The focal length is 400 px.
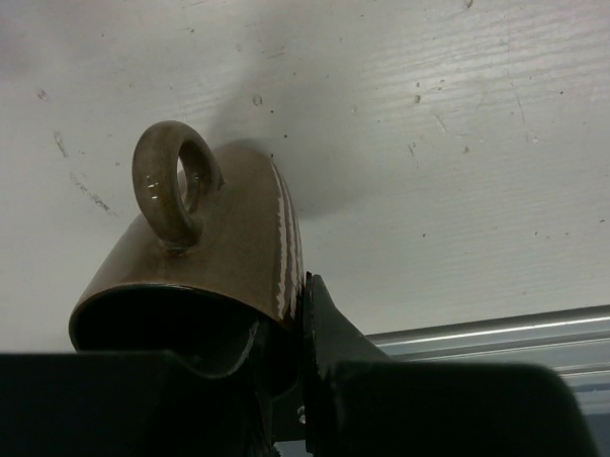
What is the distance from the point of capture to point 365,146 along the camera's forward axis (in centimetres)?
17.3

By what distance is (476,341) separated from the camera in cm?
22.7

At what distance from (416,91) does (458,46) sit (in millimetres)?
22

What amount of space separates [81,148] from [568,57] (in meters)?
0.208

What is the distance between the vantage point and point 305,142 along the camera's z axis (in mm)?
173

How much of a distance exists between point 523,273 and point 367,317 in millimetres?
87

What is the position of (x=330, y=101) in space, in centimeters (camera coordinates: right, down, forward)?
(1.0, -5.2, 16.3)

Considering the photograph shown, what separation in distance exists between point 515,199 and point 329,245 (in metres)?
0.091

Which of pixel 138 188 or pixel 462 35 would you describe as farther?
pixel 462 35

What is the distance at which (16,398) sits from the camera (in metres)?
0.032

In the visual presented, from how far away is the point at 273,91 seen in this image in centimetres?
16.3

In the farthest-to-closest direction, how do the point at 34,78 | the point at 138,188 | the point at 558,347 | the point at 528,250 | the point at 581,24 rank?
the point at 558,347 > the point at 528,250 > the point at 34,78 > the point at 581,24 > the point at 138,188

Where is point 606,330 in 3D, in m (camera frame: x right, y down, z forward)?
(0.171, 0.058, 0.217)

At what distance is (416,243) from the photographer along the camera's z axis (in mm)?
197

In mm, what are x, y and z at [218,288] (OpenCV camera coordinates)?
(-21, 14, 94)

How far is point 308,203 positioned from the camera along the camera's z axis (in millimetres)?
190

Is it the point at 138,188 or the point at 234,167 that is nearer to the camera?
the point at 138,188

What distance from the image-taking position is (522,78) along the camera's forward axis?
0.501 ft

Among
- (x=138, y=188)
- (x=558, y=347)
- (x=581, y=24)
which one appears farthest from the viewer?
(x=558, y=347)

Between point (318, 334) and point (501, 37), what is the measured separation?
133 millimetres

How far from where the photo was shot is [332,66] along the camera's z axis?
0.156 meters

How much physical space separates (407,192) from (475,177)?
0.102 feet

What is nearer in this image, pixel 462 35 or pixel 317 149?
pixel 462 35
